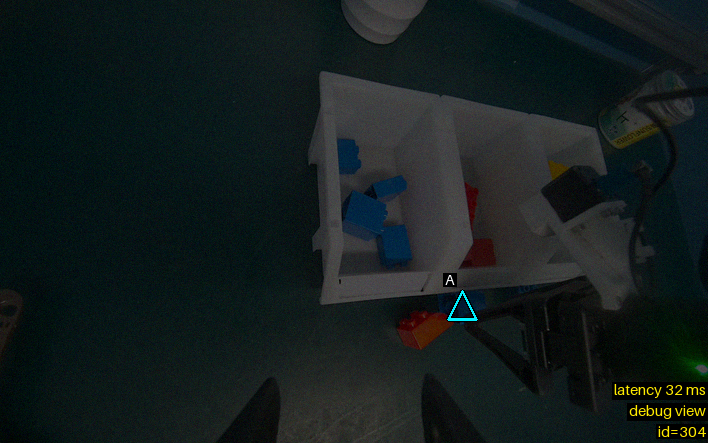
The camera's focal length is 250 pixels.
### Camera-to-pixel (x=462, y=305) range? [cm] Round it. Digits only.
26

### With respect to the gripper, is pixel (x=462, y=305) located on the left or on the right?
right

